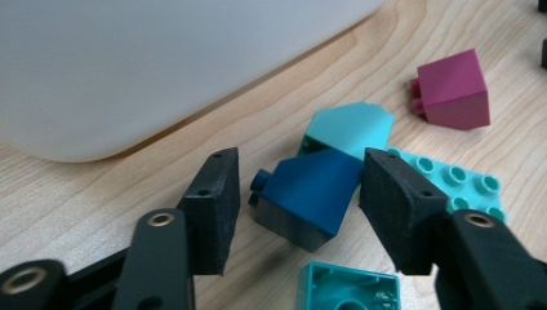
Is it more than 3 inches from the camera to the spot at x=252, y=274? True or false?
true

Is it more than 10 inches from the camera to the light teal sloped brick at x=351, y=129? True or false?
false

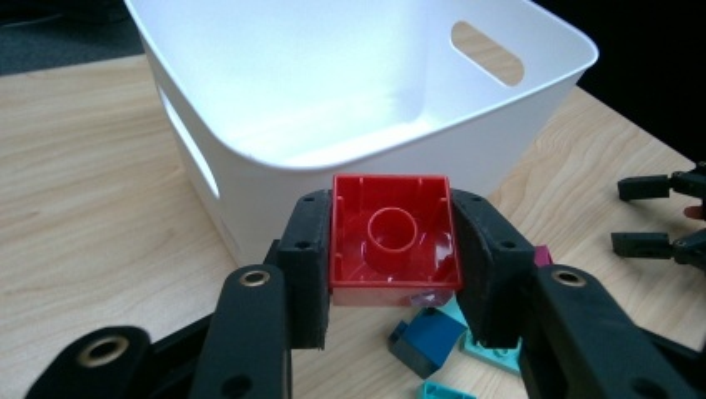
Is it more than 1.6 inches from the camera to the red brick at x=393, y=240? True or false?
true

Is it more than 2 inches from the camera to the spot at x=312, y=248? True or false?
true

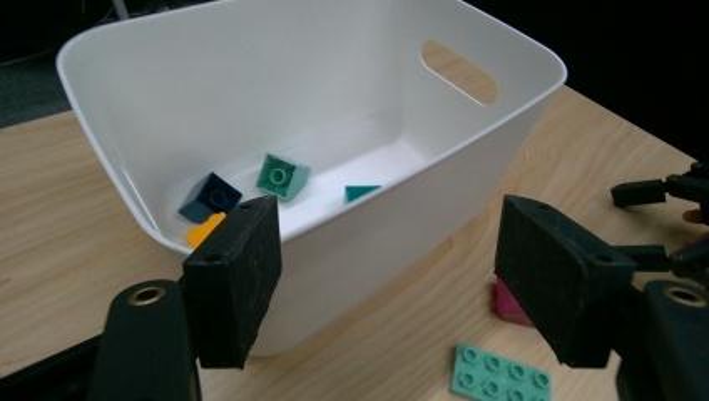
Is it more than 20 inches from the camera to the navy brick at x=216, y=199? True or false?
false

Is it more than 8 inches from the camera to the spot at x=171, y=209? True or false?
true

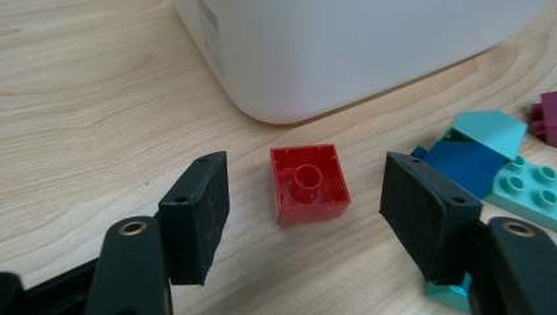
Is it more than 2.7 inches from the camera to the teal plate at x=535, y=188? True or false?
true

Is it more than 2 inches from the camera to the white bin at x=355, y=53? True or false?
true

